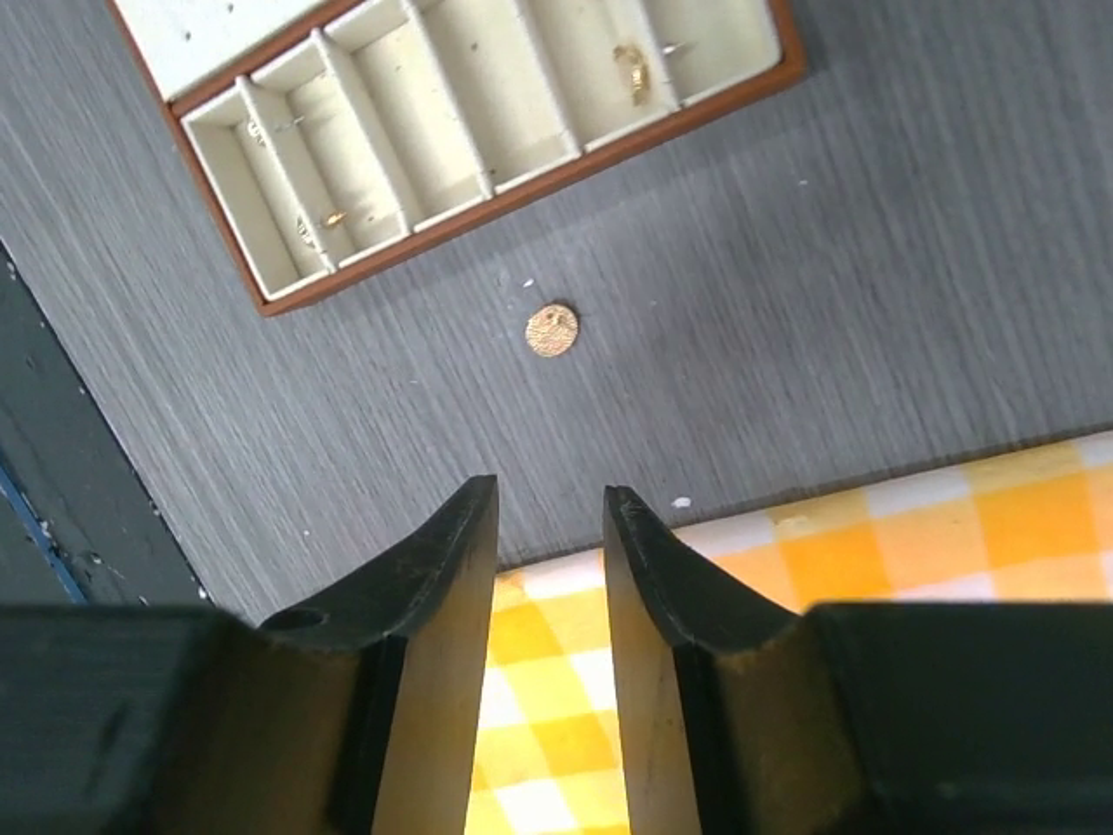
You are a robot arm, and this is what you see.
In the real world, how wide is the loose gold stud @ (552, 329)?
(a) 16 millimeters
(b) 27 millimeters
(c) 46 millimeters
a
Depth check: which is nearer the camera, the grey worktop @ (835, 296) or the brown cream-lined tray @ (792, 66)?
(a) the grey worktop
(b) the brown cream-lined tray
b
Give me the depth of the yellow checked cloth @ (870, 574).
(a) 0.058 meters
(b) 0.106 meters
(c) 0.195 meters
c
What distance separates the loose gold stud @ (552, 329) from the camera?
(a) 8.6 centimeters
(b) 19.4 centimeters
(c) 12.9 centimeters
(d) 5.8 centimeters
b
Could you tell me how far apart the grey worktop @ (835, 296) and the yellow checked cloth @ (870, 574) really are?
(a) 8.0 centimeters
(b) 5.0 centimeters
a
